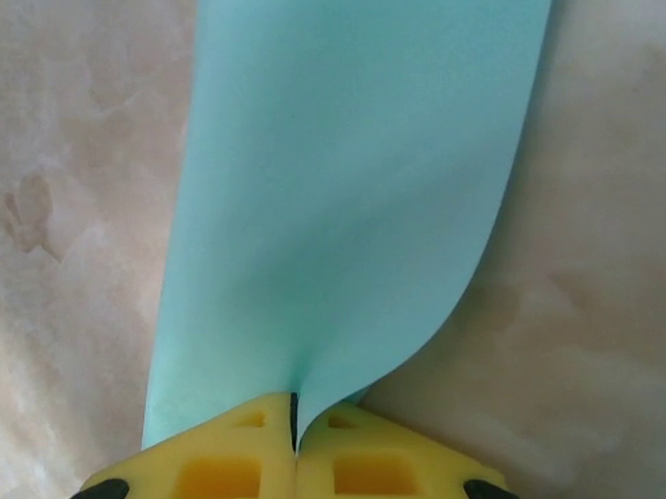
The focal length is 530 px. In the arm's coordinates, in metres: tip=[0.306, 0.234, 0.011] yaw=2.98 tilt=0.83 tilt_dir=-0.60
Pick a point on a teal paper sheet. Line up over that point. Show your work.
Teal paper sheet: at (372, 22)
Going straight down, the gripper lands at: (309, 416)
Offset right in the picture: about 0.017 m
Offset up in the picture: about 0.065 m
Picture right, in the arm's axes = (cos(yaw), sin(yaw)) = (cos(2.98), sin(2.98)) = (-0.987, 0.161)
Picture up, in the arm's axes = (-sin(yaw), cos(yaw)) = (-0.161, -0.987)
Move = offset right * picture right + offset up * picture up = 0.017 * (-0.987, 0.161) + 0.065 * (-0.161, -0.987) = (-0.027, -0.061) m
New position = tip + move = (0.306, 0.234) + (-0.027, -0.061) = (0.279, 0.173) m
Length of the move = sqrt((-0.027)^2 + (-0.061)^2) = 0.067 m
Lined up to begin with (within 0.02 m)? 0.067 >= 0.02, so no
